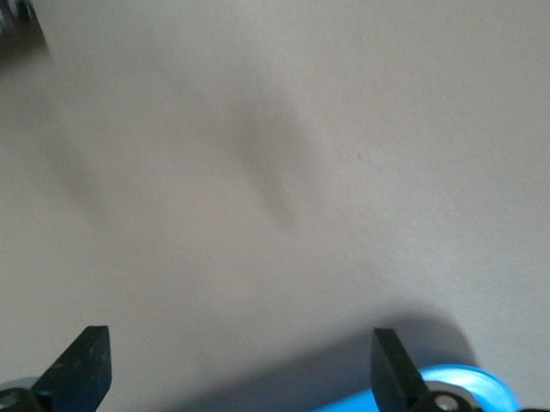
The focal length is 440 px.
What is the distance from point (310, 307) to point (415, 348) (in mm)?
63

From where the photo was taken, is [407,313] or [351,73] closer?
[351,73]

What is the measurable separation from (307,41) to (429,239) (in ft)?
0.385

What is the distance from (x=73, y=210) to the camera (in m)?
0.226

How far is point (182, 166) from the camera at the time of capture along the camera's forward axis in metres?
0.221

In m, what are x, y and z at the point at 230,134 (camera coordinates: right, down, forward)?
(-0.022, -0.035, 0.217)

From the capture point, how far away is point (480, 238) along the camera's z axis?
0.756 feet

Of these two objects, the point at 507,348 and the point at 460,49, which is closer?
the point at 460,49

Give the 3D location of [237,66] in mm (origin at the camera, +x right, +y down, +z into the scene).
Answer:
(-18, -67, 209)

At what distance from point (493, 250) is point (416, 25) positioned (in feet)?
0.395

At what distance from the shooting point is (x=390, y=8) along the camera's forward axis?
20.3 cm

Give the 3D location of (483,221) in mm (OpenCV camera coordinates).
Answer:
(107, 8, 228)

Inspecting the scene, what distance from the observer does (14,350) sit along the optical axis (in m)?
0.246

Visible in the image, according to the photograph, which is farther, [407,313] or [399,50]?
[407,313]

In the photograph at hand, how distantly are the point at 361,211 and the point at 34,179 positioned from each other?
167 mm

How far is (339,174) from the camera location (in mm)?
222

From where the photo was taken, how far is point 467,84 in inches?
8.33

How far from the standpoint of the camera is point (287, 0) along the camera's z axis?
0.202 metres

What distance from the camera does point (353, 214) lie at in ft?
0.745

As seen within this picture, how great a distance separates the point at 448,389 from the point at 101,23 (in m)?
0.238

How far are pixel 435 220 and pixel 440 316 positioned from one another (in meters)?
0.054
